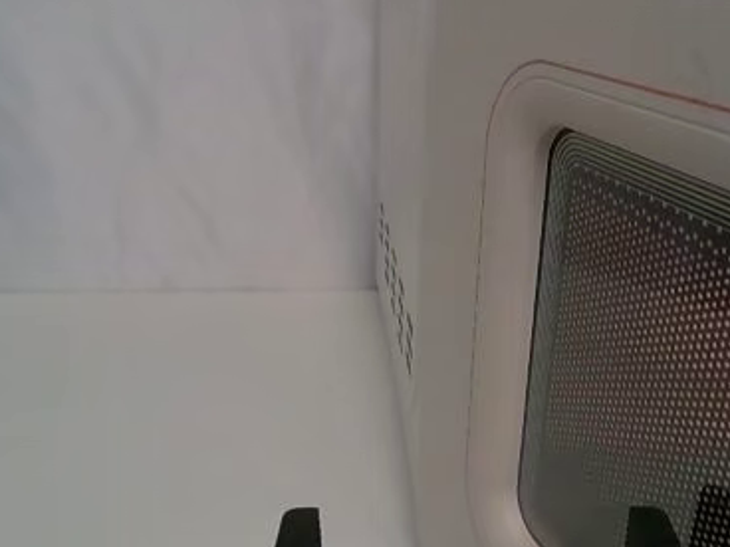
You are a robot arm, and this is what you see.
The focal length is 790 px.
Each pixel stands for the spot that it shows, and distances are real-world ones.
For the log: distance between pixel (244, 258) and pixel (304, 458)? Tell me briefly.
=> roughly 7.8 inches
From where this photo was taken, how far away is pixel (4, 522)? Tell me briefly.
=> 14.0 inches or so.
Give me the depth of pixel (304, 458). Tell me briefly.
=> Maybe 15.6 inches.
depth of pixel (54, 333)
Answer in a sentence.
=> The camera is 19.9 inches from pixel (54, 333).
